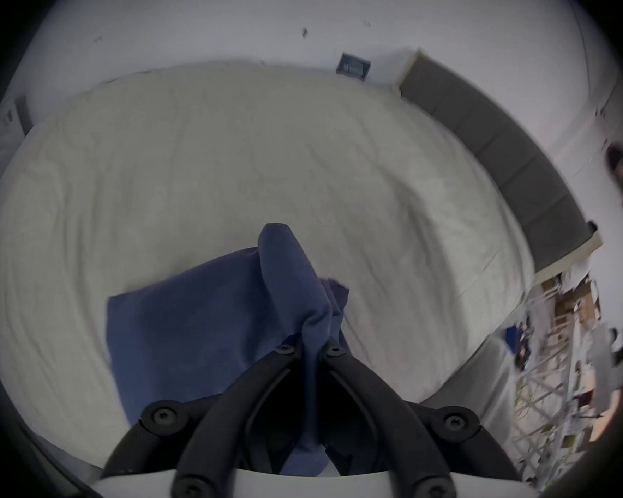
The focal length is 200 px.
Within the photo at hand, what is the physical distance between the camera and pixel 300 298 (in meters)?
0.116

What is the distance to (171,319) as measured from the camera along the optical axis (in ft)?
0.491

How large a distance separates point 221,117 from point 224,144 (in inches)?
3.70

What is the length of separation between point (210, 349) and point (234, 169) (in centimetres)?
23.4

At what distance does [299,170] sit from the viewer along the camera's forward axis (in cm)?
29.5

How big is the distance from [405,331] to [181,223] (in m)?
0.311

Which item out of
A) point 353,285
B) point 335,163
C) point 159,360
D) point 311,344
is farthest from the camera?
point 335,163

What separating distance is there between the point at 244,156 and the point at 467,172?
676 mm

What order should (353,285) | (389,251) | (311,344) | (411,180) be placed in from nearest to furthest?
(311,344) < (353,285) < (389,251) < (411,180)

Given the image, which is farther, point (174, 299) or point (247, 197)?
point (247, 197)

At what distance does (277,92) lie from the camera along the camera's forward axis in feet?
1.363

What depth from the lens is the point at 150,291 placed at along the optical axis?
15.5cm

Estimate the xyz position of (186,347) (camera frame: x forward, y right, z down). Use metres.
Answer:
(0.147, -0.115, 0.090)

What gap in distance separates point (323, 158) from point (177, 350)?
34.2 centimetres

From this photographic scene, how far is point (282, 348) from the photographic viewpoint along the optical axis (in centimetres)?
9.1

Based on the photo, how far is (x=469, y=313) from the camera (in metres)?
0.280

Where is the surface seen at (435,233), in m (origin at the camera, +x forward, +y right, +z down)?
(0.332, 0.234, -0.030)

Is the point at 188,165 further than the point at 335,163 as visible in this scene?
No

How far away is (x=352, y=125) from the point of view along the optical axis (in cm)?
41.9

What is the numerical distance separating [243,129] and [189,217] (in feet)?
0.655

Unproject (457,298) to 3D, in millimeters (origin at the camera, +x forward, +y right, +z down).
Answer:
(285, 255, 87)

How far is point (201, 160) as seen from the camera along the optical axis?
0.251 m

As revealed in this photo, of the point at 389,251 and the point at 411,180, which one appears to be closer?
the point at 389,251
